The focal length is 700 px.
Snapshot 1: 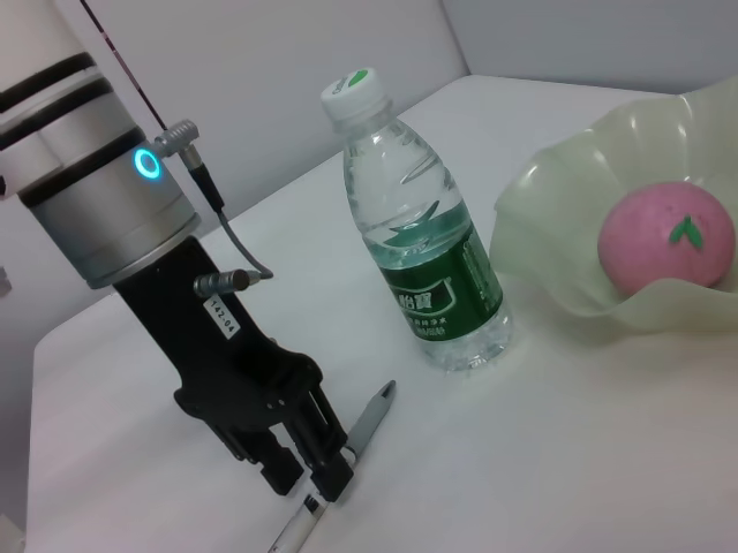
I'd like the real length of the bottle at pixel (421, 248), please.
18.0 cm
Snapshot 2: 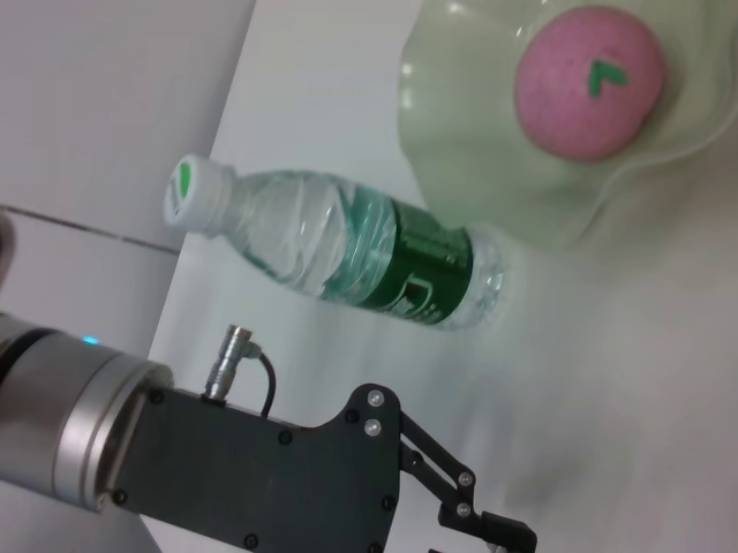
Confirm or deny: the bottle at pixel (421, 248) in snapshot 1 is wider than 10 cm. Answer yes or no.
no
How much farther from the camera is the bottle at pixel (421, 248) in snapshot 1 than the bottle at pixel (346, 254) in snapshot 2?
4.8 cm
